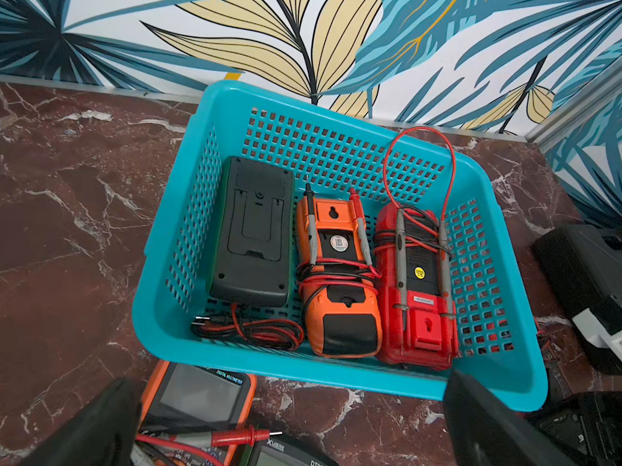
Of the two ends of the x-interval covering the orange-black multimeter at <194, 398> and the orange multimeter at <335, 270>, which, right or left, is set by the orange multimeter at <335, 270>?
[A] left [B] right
[B]
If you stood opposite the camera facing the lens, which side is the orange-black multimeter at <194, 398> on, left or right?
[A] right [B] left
[A]
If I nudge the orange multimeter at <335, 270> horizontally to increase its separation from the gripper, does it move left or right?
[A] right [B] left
[A]
